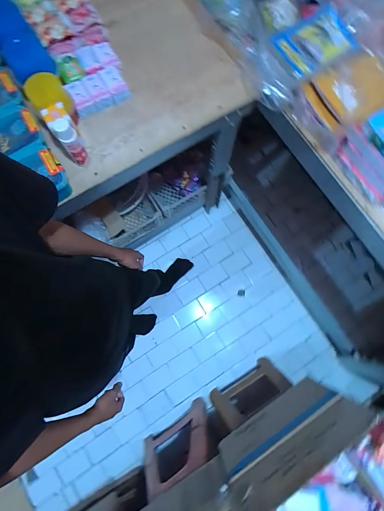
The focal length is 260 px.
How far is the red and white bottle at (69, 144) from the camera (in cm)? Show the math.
Edges: (55, 119), (87, 163)
Real size ≈ 12.5 cm
Size in pixels = √((87 − 55)² + (163 − 119)²) = 54 px
Depth = focal length × real size ÷ size in pixels = 260 × 12.5 ÷ 54 = 60.2 cm
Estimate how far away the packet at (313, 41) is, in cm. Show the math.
Edges: (286, 65), (351, 26)
Real size ≈ 20.1 cm
Size in pixels = √((351 − 286)² + (65 − 26)²) = 76 px
Depth = focal length × real size ÷ size in pixels = 260 × 20.1 ÷ 76 = 68.8 cm
